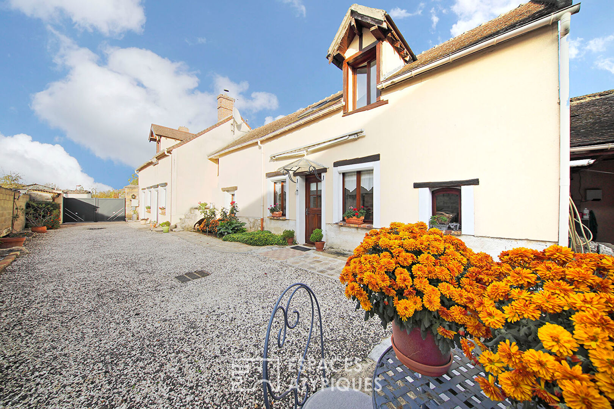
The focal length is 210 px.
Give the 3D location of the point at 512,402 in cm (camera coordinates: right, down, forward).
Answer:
(82, 79, 85)

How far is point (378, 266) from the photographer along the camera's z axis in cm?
153

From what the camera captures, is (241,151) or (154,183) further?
(154,183)

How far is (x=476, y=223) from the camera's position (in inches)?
169

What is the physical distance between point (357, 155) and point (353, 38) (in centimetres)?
358

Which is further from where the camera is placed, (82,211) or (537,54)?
(82,211)

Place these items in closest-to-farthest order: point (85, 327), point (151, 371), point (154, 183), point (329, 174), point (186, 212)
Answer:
point (151, 371) → point (85, 327) → point (329, 174) → point (186, 212) → point (154, 183)

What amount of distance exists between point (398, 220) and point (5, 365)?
20.5 ft

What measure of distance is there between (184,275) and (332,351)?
3904 millimetres

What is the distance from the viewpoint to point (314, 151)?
23.7ft

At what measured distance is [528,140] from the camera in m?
3.80

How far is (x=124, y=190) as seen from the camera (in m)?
21.0

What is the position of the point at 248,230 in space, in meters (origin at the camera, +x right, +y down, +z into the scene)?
(-2.61, 1.18, 9.63)

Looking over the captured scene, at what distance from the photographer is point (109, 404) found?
1741 millimetres

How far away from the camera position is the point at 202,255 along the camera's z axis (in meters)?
6.51

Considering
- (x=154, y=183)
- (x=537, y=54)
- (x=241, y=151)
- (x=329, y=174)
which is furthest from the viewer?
(x=154, y=183)

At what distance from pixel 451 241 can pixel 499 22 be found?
6415mm

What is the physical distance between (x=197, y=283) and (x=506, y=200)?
613 centimetres

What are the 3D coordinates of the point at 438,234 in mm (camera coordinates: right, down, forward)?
(1097, 248, 1788)

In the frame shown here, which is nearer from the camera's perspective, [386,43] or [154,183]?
[386,43]

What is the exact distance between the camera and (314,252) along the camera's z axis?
6617mm

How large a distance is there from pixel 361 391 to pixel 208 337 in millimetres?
1832

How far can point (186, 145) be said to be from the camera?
11836mm
